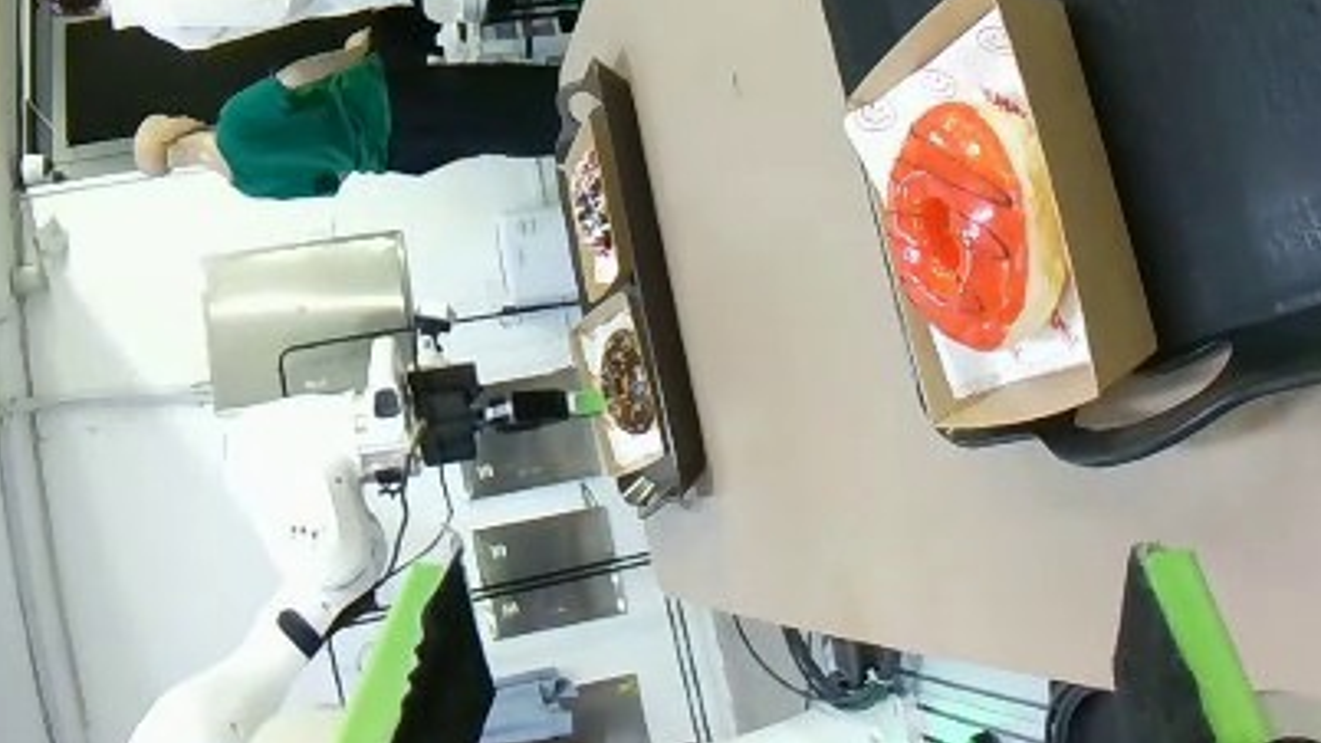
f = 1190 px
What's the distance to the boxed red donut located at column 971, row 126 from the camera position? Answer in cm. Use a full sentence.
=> Measured from the camera, the boxed red donut located at column 971, row 126 is 41.1 centimeters away.
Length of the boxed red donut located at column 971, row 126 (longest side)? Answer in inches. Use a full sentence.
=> At its longest, the boxed red donut located at column 971, row 126 measures roughly 5.8 inches.
